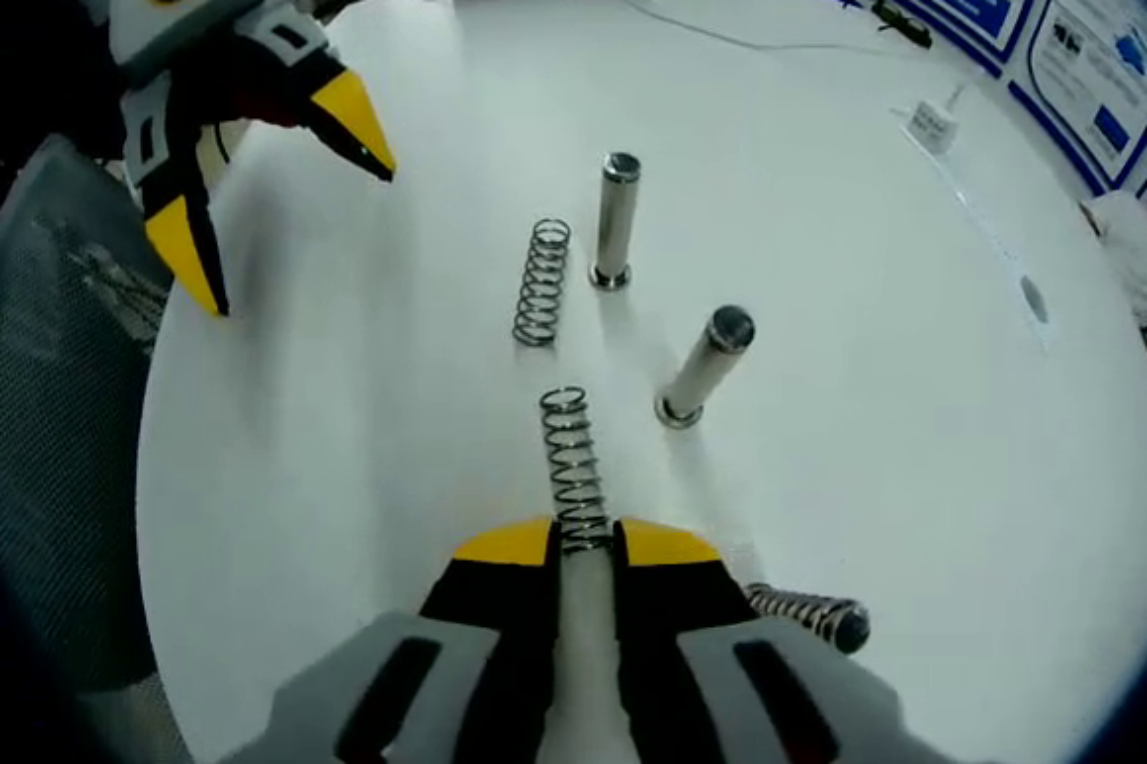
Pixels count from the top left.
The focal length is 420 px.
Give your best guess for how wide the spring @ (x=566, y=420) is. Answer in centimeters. 1.5
